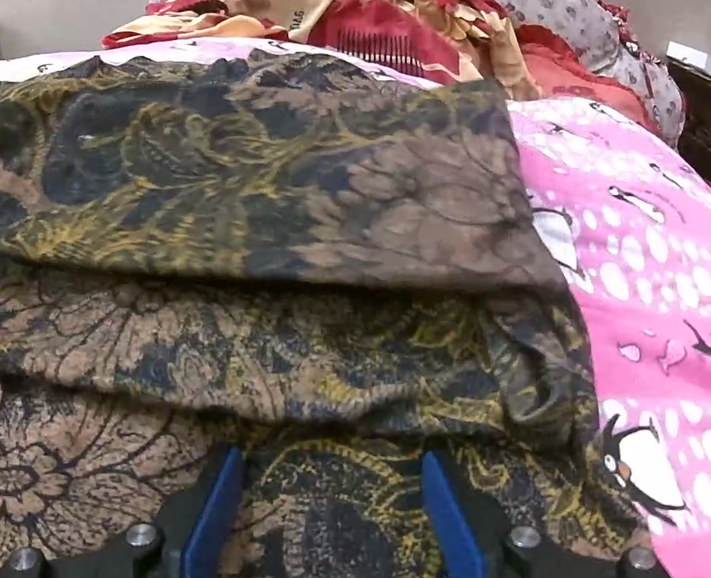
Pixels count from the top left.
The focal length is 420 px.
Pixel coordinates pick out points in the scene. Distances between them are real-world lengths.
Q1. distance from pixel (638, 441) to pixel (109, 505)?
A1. Approximately 7 in.

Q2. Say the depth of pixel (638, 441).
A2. About 5 in from the camera.

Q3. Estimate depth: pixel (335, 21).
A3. About 24 in from the camera.

